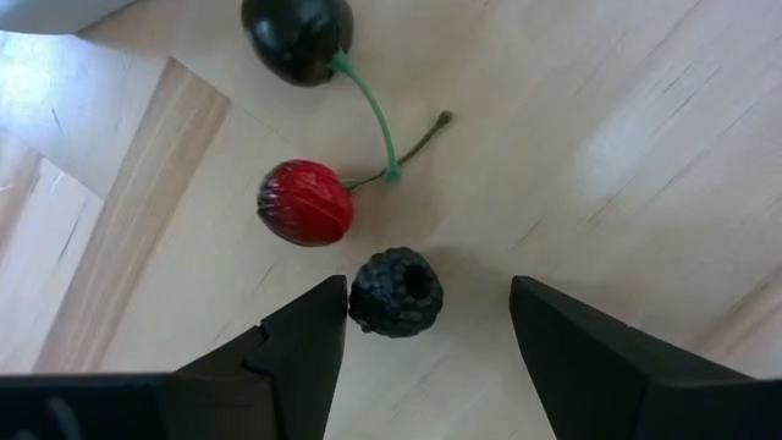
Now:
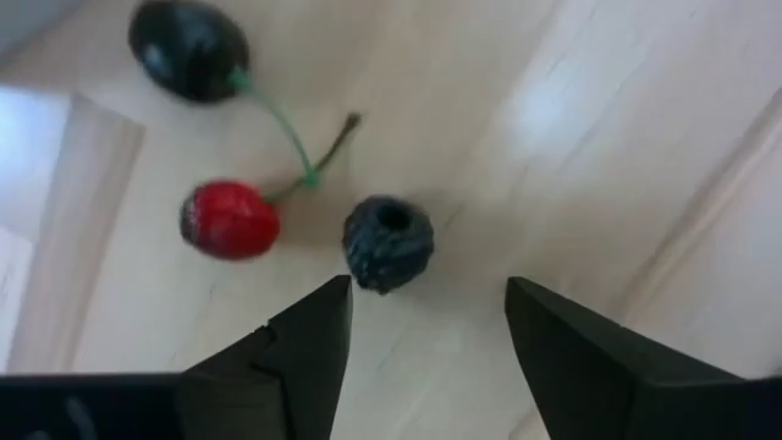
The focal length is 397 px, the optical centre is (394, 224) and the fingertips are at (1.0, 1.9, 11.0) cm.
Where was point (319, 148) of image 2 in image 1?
[406, 141]
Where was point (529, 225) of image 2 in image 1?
[609, 250]
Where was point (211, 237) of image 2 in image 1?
[288, 216]
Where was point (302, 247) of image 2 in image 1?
[371, 244]
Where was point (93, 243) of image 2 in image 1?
[160, 208]
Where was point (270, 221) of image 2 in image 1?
[347, 208]
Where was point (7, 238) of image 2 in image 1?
[82, 191]
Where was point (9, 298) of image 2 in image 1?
[68, 257]
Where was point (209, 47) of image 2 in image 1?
[320, 25]
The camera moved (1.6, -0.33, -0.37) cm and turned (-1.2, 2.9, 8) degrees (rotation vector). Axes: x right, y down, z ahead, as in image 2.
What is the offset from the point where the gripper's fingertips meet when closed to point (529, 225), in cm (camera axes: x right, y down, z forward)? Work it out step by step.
Match in image 1: (609, 250)
Lens distortion: small
Corrected for the turn = (609, 250) rotated by (1.2, -2.9, -8) degrees = (585, 213)
Shift in x = 585 - 529 = 56 px
Pixels from centre = 585 - 394 = 191 px
Depth = (focal length * move right - pixels from centre * move ahead) / shift = (397 * 1.6 - 191 * (-0.37)) / 56 = (635.2 - (-70.67)) / 56 = 705.87 / 56 = 12.6 cm
Right of the camera = (x - centre x) * depth / focal length = (529 - 394) * 12.6 / 397 = 4.3 cm
Down from the camera = (y - centre y) * depth / focal length = (225 - 224) * 12.6 / 397 = 0.0 cm
From the fingertips = (right, down, depth) - fingertips = (4.3, 0.0, 12.6) - (1.0, 1.9, 11.0) = (3.3, -1.9, 1.6) cm
Between the fingers? no
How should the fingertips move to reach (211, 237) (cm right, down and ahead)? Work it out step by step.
Match in image 1: (288, 216)
Lens distortion: small
Corrected for the turn = (288, 216) rotated by (1.2, -2.9, -8) degrees = (266, 224)
Shift in x = 266 - 211 = 55 px
Pixels from centre = 266 - 394 = -128 px
Depth = (focal length * move right - pixels from centre * move ahead) / shift = (397 * 1.6 - (-128) * (-0.37)) / 55 = (635.2 - 47.36) / 55 = 587.84 / 55 = 10.7 cm
Right of the camera = (x - centre x) * depth / focal length = (211 - 394) * 10.7 / 397 = -4.9 cm
Down from the camera = (y - centre y) * depth / focal length = (237 - 224) * 10.7 / 397 = 0.4 cm
From the fingertips = (right, down, depth) - fingertips = (-4.9, 0.4, 10.7) - (1.0, 1.9, 11.0) = (-5.9, -1.5, -0.3) cm
Between the fingers? no
